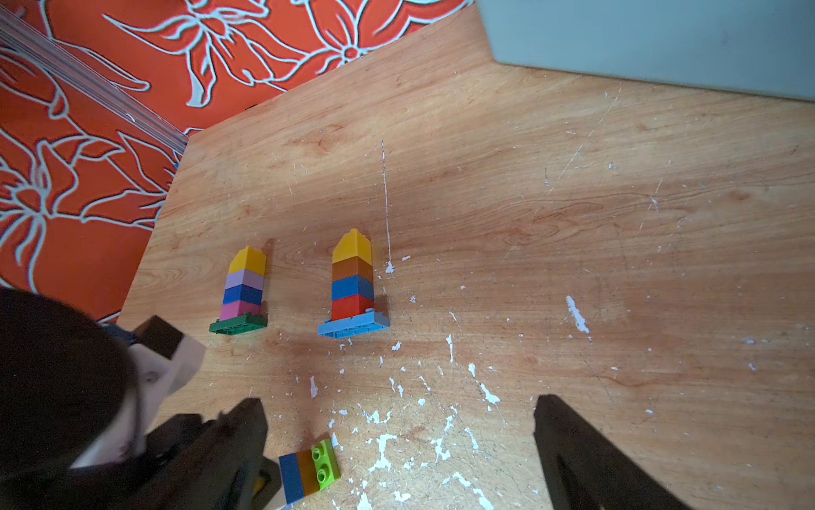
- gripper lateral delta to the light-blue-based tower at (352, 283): 0.048 m to the left.
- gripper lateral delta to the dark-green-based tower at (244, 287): 0.199 m to the left.
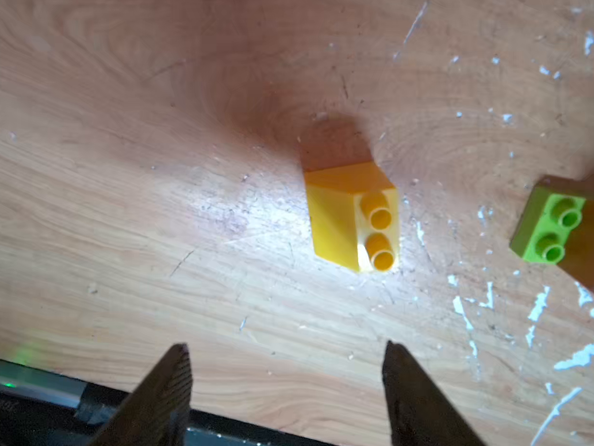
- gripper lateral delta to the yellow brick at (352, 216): 0.025 m to the right.
